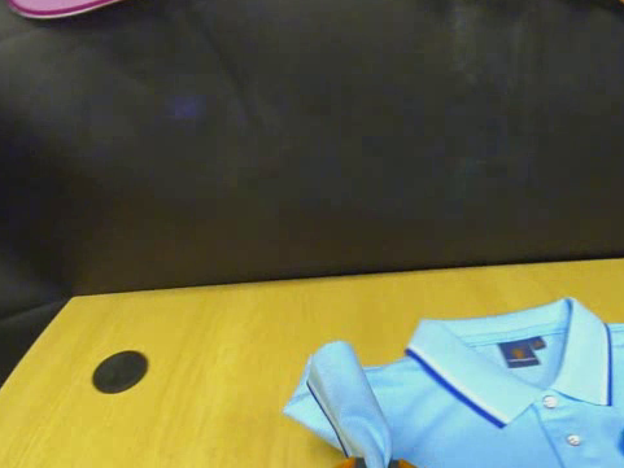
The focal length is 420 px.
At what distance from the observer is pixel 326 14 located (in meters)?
0.288

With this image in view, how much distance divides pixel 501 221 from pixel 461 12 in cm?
22.4

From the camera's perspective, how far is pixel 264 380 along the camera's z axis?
272mm

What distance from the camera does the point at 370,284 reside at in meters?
0.386

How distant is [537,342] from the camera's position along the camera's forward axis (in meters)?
0.266

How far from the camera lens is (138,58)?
30.2 cm

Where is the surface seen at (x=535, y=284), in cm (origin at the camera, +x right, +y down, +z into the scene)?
(21.6, 5.0, 35.9)

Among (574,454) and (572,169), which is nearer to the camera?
(574,454)

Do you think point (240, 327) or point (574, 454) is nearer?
point (574, 454)

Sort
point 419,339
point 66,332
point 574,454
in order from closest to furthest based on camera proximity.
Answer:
point 574,454, point 419,339, point 66,332

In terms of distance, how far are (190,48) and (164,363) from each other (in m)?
0.285

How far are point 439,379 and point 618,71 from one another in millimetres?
353

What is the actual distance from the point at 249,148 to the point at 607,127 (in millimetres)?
328

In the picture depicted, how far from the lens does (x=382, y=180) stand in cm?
35.4

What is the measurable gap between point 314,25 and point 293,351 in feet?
0.951

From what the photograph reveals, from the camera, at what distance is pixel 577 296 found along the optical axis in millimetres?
330

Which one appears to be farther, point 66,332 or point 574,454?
point 66,332

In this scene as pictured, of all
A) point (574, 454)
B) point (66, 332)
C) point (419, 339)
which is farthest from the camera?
point (66, 332)

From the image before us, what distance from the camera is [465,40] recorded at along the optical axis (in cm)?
29.1

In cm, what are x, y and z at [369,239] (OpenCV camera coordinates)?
(5.2, 0.5, 38.2)

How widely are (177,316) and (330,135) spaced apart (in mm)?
226

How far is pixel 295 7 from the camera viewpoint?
0.285 metres

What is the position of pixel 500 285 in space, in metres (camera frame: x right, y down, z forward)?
(0.178, 0.052, 0.363)
